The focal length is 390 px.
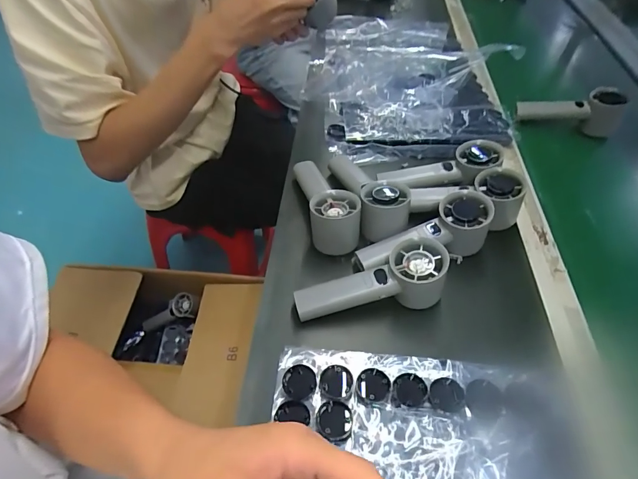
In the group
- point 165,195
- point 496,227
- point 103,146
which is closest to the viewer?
point 496,227

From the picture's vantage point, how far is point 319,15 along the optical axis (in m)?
0.595

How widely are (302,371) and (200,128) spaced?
2.024 feet

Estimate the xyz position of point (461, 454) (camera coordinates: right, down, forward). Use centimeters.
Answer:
(11.3, 17.1, 30.4)

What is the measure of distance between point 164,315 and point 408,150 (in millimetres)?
706

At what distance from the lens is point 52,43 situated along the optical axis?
480mm

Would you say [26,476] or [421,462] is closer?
[26,476]

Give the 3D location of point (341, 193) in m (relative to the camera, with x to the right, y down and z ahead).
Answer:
(0.025, -0.053, 0.455)

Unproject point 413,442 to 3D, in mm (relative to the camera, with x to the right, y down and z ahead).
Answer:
(76, 163, 308)

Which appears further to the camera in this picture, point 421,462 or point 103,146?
point 103,146

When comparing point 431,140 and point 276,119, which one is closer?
point 431,140

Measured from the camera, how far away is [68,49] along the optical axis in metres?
0.490

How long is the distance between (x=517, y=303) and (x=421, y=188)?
0.205 metres

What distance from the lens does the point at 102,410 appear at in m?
0.270

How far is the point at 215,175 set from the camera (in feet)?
2.811

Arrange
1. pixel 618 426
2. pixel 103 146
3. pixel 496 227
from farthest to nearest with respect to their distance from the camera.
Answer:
pixel 103 146
pixel 496 227
pixel 618 426

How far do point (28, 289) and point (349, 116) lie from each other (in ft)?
1.648

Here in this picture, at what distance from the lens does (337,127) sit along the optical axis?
0.625 m

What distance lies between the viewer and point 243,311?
92.8 cm

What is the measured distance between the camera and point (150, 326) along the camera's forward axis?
0.944 metres

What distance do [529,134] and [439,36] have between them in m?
0.273

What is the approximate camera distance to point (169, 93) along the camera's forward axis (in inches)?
22.58

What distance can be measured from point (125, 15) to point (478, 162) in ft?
1.742
